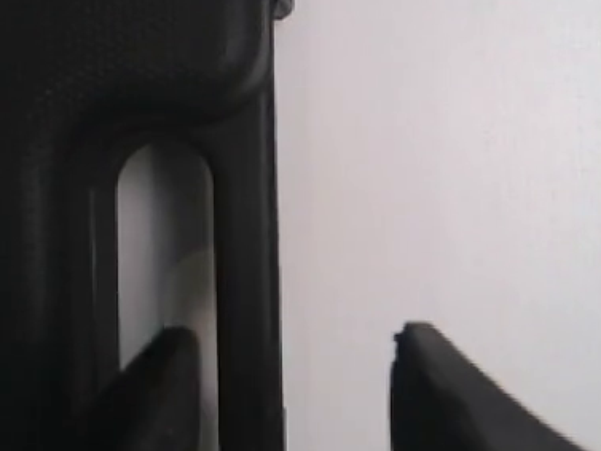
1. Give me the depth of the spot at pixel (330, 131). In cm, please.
20.1 centimeters.
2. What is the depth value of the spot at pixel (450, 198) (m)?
0.203 meters.
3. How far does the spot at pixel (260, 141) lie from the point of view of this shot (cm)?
15.5 centimeters.
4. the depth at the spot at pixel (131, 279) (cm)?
20.2 centimeters.
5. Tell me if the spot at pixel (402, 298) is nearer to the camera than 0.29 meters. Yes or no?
Yes.
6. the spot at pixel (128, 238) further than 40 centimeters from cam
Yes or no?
No.
